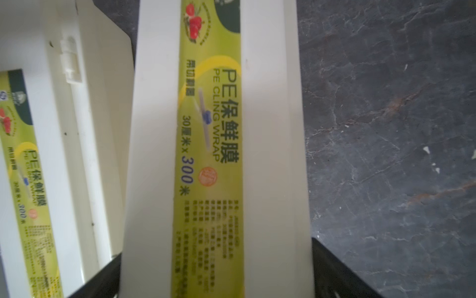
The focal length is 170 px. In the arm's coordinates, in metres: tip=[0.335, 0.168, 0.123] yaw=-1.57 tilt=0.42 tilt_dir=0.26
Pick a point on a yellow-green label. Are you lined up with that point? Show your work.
Yellow-green label: at (209, 259)
Where the gripper would land: (232, 244)
Gap right in the image ≈ -0.007 m
Gap up in the image ≈ 0.011 m (measured in the arm's xy plane; from this camera angle, the point appears below the landing spot)
Image right, in the arm's axes = (cos(yaw), sin(yaw)) = (cos(-1.57), sin(-1.57)) = (0.001, -1.000)
Image up, in the arm's axes = (-sin(yaw), cos(yaw)) = (1.000, 0.001)
Move = gap right * image right + gap up * image up = -0.007 * (0.001, -1.000) + 0.011 * (1.000, 0.001) = (0.011, 0.007) m
New position = tip + move = (0.335, 0.168) + (0.011, 0.007) = (0.346, 0.175) m
Length of the move = sqrt(0.011^2 + 0.007^2) = 0.013 m
Lined up (within 0.02 m)? 0.013 < 0.02, so yes
